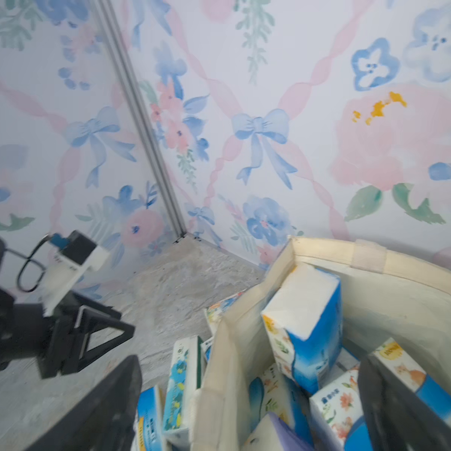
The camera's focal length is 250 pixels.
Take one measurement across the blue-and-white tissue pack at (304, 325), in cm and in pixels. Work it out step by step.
Physical size ≈ 15.1 cm
Edges: (279, 367), (335, 275)
Apparent size = sqrt((335 - 279)^2 + (367 - 275)^2) = 108 px
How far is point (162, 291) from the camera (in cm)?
71.5
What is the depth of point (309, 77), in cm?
41.6
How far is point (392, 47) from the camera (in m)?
0.332
